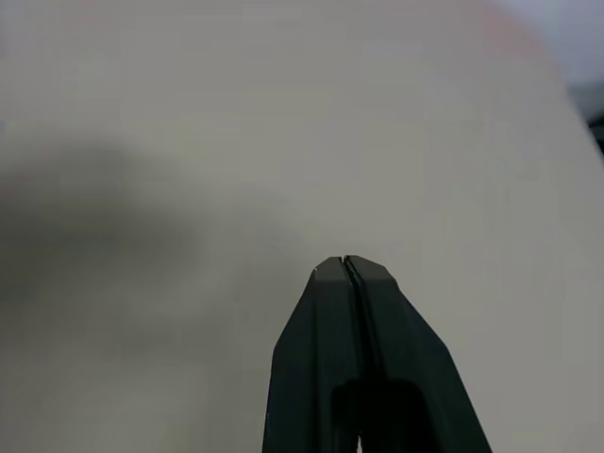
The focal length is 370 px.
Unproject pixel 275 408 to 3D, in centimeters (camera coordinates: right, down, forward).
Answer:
(-0.3, 2.8, 5.7)

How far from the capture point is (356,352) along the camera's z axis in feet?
0.209

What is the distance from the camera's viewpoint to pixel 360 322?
0.069 metres

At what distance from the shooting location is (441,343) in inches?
2.62

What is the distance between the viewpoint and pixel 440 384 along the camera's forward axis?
60 millimetres

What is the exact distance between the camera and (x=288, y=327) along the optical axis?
0.070 meters

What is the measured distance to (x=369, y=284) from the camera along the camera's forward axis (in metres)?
0.075

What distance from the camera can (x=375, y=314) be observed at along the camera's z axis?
0.068 m

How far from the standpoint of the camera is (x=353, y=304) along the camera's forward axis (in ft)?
0.240

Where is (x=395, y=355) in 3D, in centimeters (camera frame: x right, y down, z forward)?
(1.7, 2.2, 6.3)

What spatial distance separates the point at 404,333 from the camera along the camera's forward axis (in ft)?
0.216
